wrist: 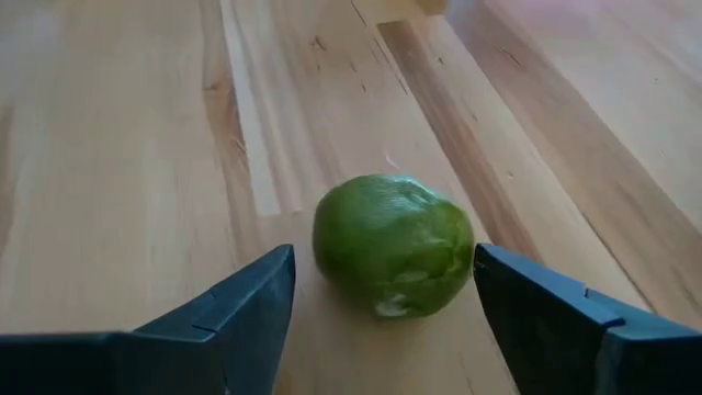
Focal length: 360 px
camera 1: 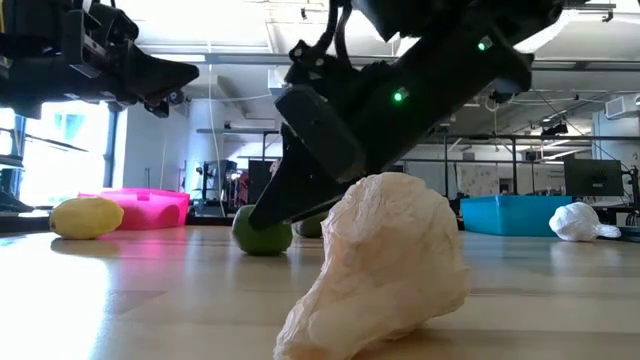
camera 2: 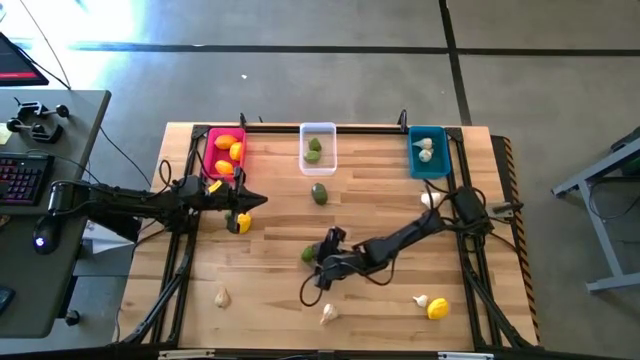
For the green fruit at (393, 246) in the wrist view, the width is 5.0 cm.
